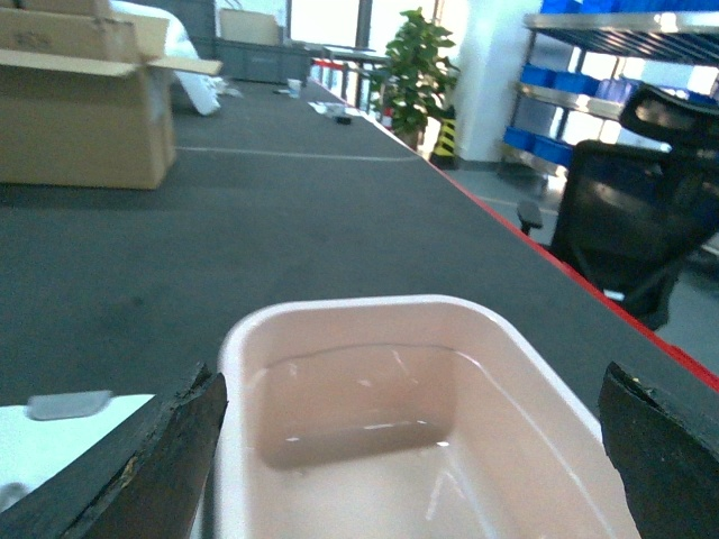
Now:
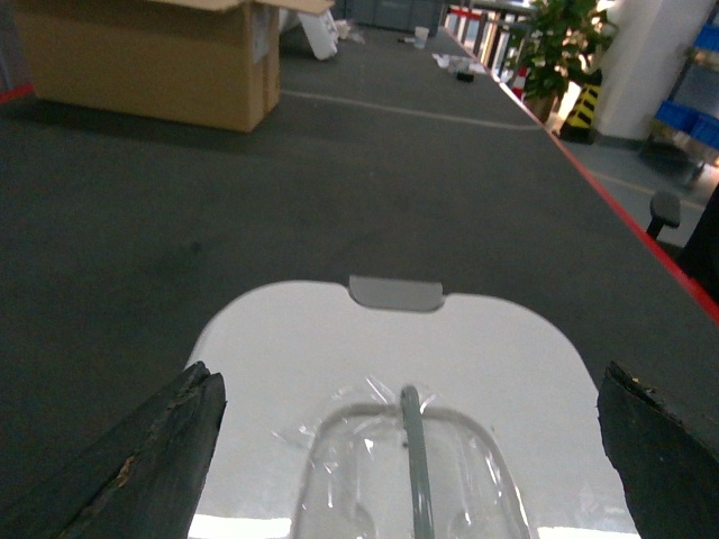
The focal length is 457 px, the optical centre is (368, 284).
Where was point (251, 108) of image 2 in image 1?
[153, 165]
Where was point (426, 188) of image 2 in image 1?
[337, 219]
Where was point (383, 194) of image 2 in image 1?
[301, 230]
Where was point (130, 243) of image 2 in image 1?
[66, 306]
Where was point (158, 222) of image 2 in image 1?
[90, 283]
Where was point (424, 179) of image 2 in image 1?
[332, 212]
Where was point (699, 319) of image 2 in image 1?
[577, 292]
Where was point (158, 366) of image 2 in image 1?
hidden
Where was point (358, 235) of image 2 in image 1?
[289, 267]
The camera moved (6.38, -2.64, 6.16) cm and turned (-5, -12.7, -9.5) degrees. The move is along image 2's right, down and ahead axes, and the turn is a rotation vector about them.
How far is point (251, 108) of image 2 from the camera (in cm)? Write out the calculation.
In image 1: (153, 165)
Lens distortion: small
With the camera's turn undone = (153, 165) rotated by (5, 12.7, 9.5) degrees = (286, 107)
Shift in x = 286 − 251 = 35 px
Pixels from centre = 286 − 368 = -82 px
Depth = (focal length × move right − pixels from centre × move ahead) ÷ shift = (457 × 6.38 − (-82) × 6.16) ÷ 35 = (2915.66 − (-505.12)) ÷ 35 = 3420.78 ÷ 35 = 97.7 cm
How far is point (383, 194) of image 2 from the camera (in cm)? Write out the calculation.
In image 1: (301, 230)
Lens distortion: small
With the camera's turn undone = (301, 230) rotated by (5, 12.7, 9.5) degrees = (415, 187)
Shift in x = 415 − 383 = 32 px
Pixels from centre = 415 − 368 = 47 px
Depth = (focal length × move right − pixels from centre × move ahead) ÷ shift = (457 × 6.38 − 47 × 6.16) ÷ 32 = (2915.66 − 289.52) ÷ 32 = 2626.14 ÷ 32 = 82.1 cm
